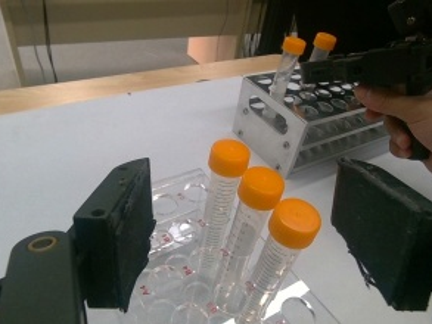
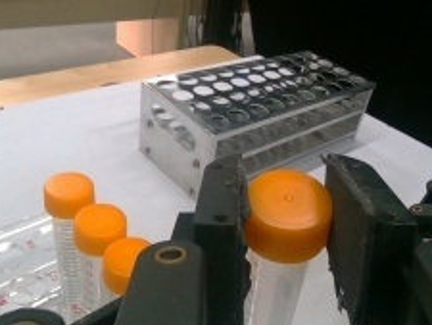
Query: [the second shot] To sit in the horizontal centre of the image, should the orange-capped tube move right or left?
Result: left
